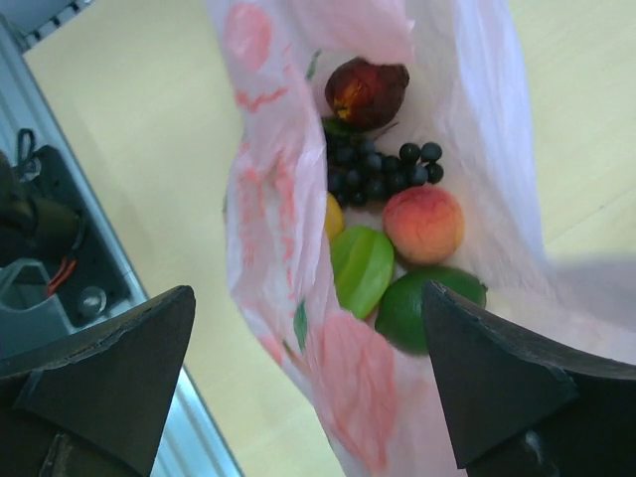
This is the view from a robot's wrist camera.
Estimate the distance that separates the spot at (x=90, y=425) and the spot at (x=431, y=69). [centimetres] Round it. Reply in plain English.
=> The spot at (x=90, y=425) and the spot at (x=431, y=69) sit about 40 cm from each other.
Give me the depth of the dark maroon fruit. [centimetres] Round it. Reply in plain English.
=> The distance between the lens and the dark maroon fruit is 33 cm.
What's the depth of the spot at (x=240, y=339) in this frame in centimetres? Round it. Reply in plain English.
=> The distance between the lens and the spot at (x=240, y=339) is 37 cm.
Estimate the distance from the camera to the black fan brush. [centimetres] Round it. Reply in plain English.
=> This photo doesn't show any black fan brush.
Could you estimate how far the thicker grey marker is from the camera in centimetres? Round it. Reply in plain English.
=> This photo doesn't show any thicker grey marker.
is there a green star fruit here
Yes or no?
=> Yes
